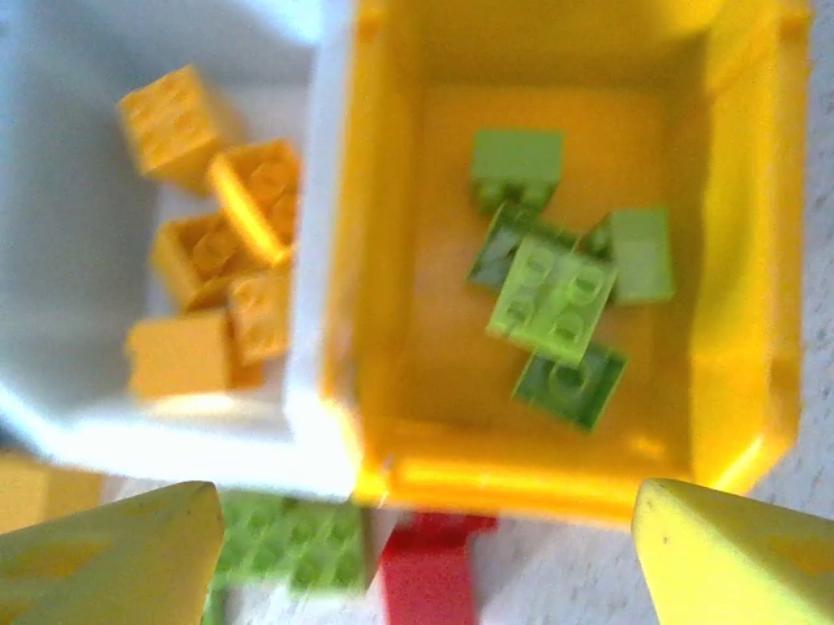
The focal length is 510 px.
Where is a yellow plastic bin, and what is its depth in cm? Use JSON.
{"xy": [675, 97], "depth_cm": 19.7}
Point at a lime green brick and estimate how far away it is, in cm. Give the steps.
Pixel: (575, 393)
Opposite edges: (530, 358), (610, 396)
Apparent size = √((610 - 530)² + (396 - 358)²) = 89 px
Actual size ≈ 3.1 cm
Distance from the camera = focal length × actual size / apparent size = 510 × 3.1 / 89 = 17.8 cm
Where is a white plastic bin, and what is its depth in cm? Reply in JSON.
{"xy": [80, 215], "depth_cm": 18.2}
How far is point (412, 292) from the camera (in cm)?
21.0
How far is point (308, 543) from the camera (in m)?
0.20
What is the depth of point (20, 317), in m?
0.16
